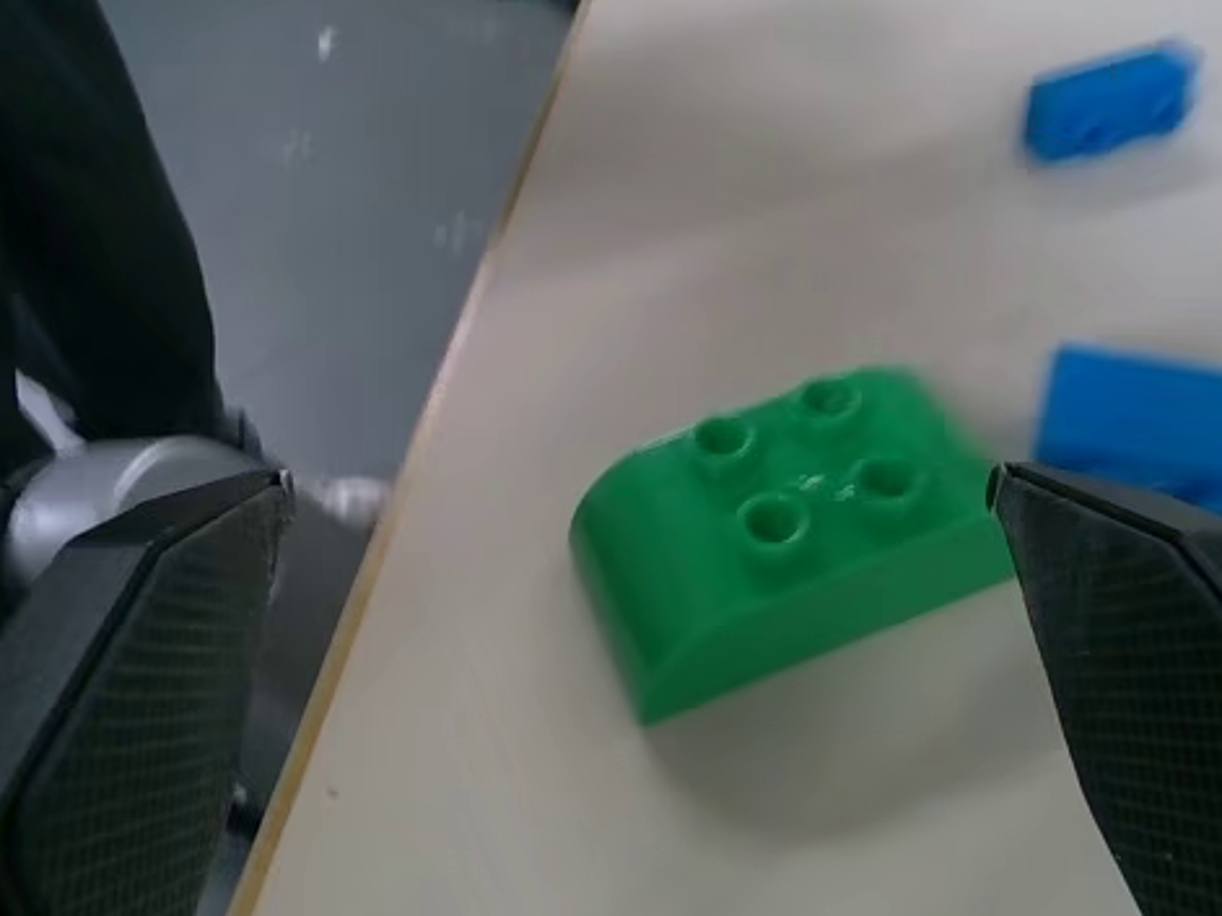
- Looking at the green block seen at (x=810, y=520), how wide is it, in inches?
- 1.3 inches
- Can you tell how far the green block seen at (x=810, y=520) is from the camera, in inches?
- 5.0 inches
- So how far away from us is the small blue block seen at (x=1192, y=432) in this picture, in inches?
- 5.4 inches
